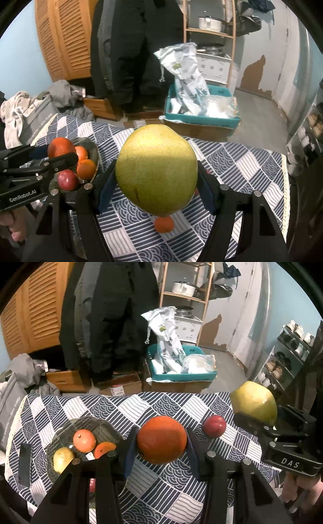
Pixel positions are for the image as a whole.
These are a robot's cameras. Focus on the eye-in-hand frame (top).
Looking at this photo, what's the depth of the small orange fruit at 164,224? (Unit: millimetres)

211 mm

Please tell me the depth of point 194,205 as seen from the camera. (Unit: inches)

10.6 in

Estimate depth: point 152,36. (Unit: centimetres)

45.8 cm

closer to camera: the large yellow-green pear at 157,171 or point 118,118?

the large yellow-green pear at 157,171

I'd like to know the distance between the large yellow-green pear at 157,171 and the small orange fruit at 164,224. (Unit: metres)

0.222 m

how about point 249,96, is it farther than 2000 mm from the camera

no

